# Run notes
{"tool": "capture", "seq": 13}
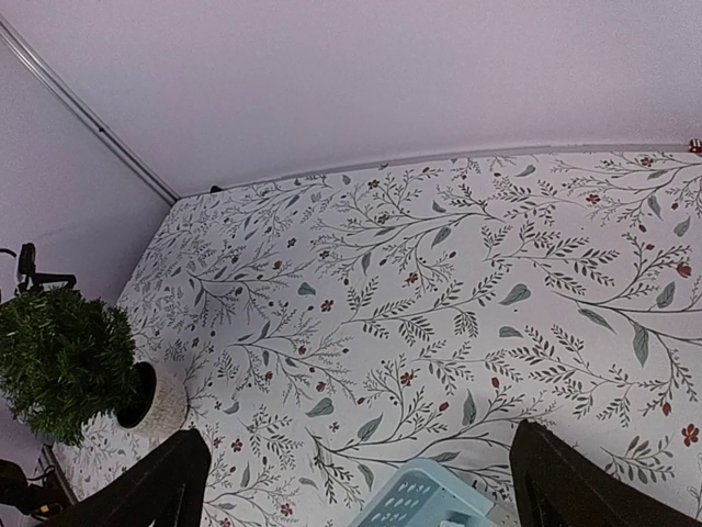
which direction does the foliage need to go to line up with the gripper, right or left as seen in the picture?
Right.
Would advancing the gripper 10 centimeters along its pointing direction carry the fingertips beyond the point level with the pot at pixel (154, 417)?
Nope.
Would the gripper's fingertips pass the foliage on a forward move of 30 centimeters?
Yep.
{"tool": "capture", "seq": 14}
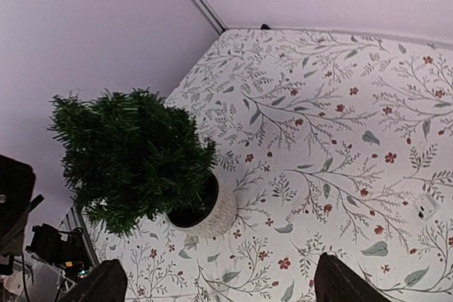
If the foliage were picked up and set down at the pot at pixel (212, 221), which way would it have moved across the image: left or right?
Right.
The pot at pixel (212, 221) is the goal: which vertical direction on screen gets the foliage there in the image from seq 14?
Down.
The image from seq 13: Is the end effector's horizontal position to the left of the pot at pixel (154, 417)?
Nope.
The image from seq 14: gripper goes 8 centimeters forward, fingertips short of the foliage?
Yep.
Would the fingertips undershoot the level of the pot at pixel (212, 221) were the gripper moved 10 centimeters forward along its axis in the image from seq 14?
Yep.
